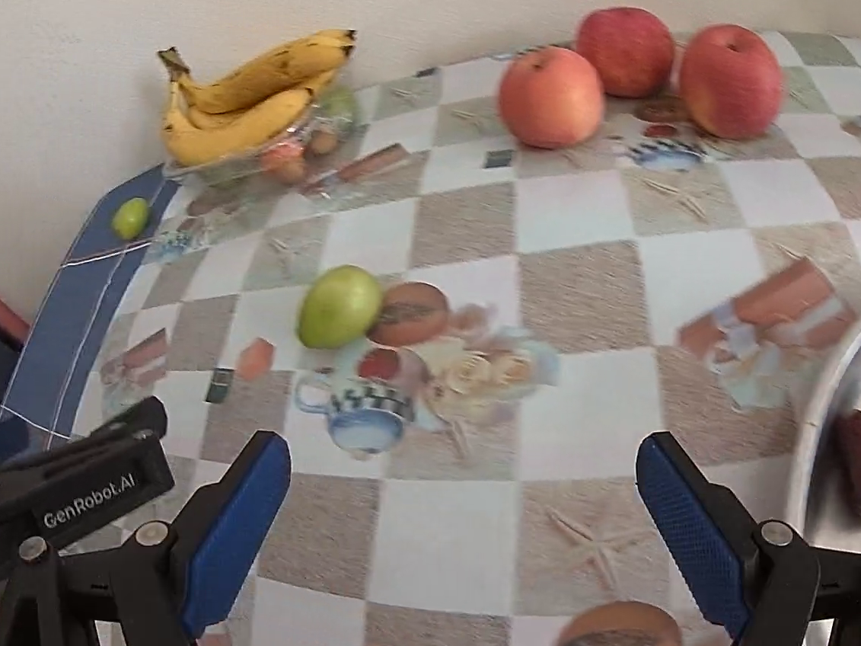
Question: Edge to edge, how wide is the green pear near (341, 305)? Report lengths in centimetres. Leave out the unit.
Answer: 5.3

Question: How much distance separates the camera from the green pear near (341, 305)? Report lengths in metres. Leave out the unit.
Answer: 0.246

